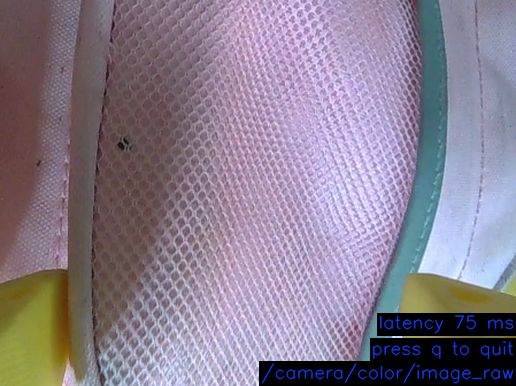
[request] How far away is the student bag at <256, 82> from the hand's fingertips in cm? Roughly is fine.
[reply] around 5 centimeters
